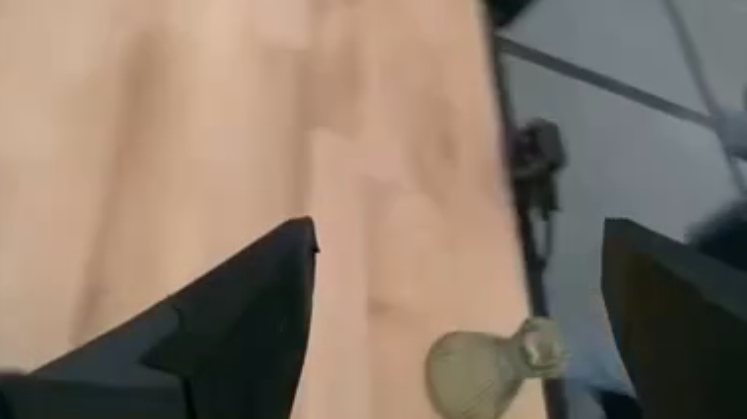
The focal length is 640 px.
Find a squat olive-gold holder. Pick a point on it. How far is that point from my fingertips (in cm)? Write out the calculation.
Where the fingertips would meet: pixel (463, 251), depth ≈ 11.0 cm
Squat olive-gold holder: pixel (483, 374), depth ≈ 43.2 cm
Ahead = object depth - fingertip depth = 43.2 - 11.0 = 32.2 cm
Right of the fingertips ≈ 4.3 cm
Down from the fingertips ≈ 14.0 cm
Distance = sqrt(ahead^2 + right^2 + down^2) = sqrt(32.2^2 + 4.3^2 + 14.0^2) = 35.4 cm
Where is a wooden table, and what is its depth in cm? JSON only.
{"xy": [165, 76], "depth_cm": 47.2}
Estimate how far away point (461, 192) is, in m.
0.560
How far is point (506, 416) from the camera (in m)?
0.469
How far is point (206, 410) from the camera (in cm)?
6.3
